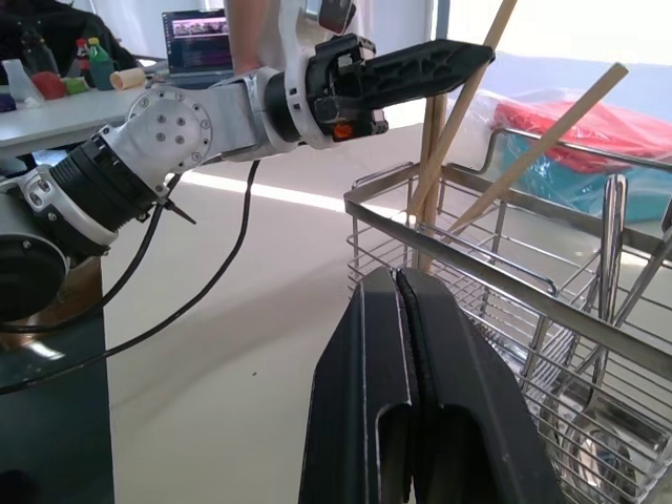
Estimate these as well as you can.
The scene depth at point (329, 376) is 2.6 inches.
Weighing point (428, 186) against point (17, 105) for camera distance, the nearer is point (428, 186).
Between point (477, 312) and point (312, 89), the one that lies farther from the camera is point (477, 312).
The camera is separated from point (18, 299) by 9.7 inches.
The segment joining point (17, 105) and point (182, 150) has a length of 55.5 inches.
Seen from the camera, point (182, 150) lies at a depth of 10.6 inches.
